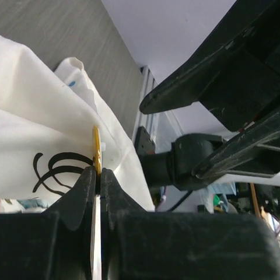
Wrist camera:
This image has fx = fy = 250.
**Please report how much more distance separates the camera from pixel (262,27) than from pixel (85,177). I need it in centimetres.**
Relative to the camera, pixel (262,27) is deeper than pixel (85,177) by 6.5 centimetres.

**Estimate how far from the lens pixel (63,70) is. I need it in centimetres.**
The camera is separated from pixel (63,70) by 33.0 centimetres.

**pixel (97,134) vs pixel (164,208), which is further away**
Comparing pixel (164,208) and pixel (97,134), the more distant object is pixel (164,208).

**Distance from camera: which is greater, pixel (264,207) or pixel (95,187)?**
Of pixel (264,207) and pixel (95,187), the one sitting further away is pixel (264,207).

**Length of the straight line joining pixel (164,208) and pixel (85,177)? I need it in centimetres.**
As the crow flies, pixel (164,208) to pixel (85,177) is 48.0 centimetres.

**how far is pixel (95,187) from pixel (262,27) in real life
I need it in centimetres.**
In the real scene, pixel (262,27) and pixel (95,187) are separated by 15.8 centimetres, point to point.

